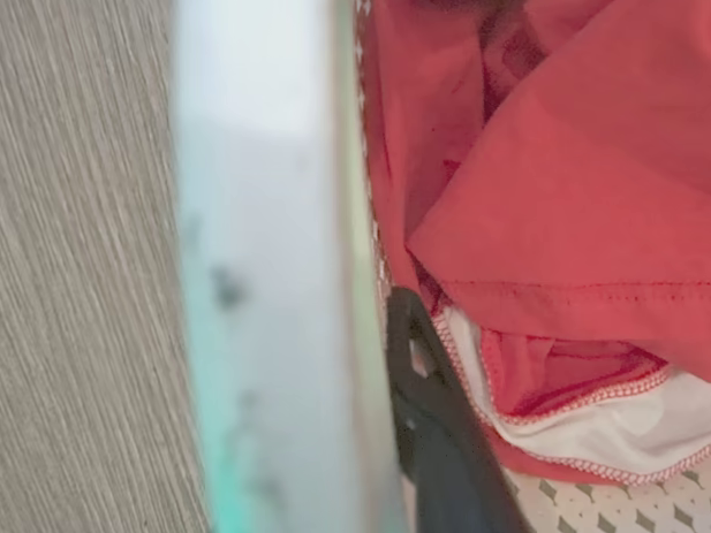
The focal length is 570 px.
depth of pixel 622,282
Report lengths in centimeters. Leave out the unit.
14.5
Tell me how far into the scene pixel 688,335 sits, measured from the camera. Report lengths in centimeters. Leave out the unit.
14.9
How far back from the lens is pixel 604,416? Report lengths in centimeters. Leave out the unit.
16.8
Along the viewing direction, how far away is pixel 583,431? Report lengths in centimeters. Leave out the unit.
16.8
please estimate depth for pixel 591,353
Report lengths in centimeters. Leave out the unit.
16.7
